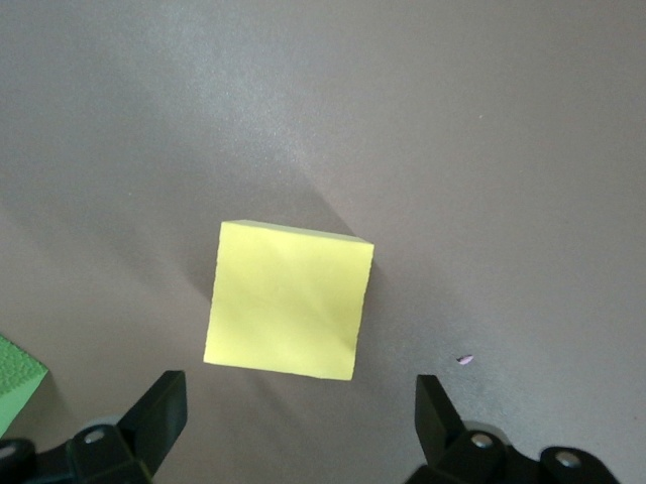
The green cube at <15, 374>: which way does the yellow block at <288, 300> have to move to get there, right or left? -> Left.
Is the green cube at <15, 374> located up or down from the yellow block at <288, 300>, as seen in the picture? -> Down.
